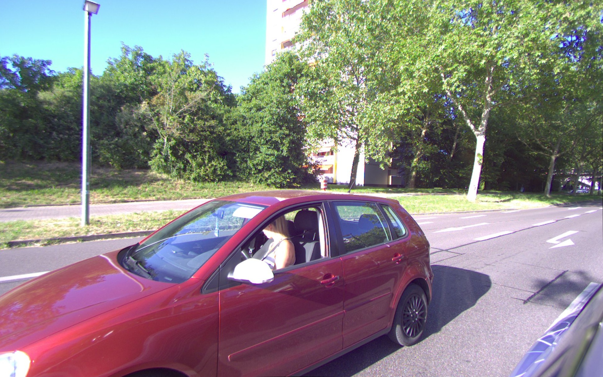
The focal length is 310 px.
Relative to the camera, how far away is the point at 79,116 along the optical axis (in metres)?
18.7

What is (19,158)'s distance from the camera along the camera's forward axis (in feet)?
55.0

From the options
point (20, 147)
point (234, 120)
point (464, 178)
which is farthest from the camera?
point (464, 178)

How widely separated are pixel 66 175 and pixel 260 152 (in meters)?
11.1

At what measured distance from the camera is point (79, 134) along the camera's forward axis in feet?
60.5

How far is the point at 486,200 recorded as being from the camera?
74.2ft

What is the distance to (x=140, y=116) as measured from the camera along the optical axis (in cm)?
1990

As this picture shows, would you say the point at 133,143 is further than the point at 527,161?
No

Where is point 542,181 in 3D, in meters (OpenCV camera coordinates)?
(51.91, -0.67, 66.01)

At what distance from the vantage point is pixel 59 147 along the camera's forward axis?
57.4 feet

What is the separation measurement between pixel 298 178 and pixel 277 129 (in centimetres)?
385

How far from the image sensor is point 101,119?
63.4 feet

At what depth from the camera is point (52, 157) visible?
17547 mm

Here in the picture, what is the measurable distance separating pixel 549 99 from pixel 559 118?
9.95 meters

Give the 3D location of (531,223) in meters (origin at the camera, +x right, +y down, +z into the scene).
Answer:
(9.70, 1.54, 12.91)

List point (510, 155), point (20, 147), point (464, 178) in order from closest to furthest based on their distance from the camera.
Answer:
point (20, 147) → point (464, 178) → point (510, 155)

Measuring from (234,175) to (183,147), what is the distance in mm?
3847

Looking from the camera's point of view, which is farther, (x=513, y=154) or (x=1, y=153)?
(x=513, y=154)

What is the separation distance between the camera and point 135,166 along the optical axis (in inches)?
756

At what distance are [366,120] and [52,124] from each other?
19218 mm

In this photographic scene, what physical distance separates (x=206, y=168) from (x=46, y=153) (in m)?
8.59

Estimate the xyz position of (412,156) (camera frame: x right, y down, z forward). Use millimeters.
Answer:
(15679, -3755, 42501)

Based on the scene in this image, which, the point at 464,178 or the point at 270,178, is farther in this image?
the point at 464,178
